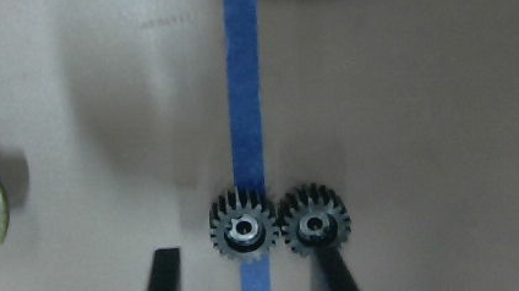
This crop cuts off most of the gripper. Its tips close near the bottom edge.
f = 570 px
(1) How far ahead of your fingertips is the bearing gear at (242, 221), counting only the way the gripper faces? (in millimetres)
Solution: 21 mm
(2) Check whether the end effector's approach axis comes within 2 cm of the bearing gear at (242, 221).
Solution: Yes
